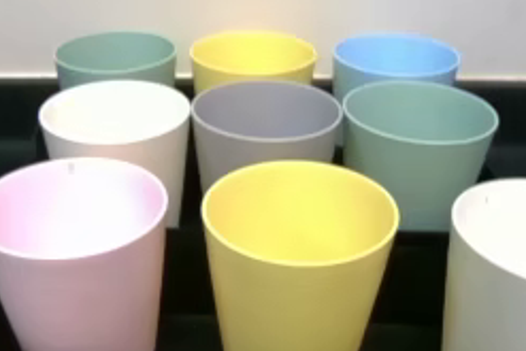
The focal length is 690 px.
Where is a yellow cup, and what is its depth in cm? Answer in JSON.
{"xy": [301, 215], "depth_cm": 31.1}
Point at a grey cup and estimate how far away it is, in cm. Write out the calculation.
Location: (267, 120)
Opposite edges: (196, 142), (338, 108)
Apparent size = √((338 - 196)² + (142 - 108)²) = 146 px
Actual size ≈ 7.9 cm
Depth = focal length × actual size / apparent size = 690 × 7.9 / 146 = 37.3 cm
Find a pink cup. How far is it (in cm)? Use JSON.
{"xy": [64, 220], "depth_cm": 31.3}
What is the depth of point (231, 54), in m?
0.471
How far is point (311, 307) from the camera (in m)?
0.258
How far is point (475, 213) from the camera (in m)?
0.283
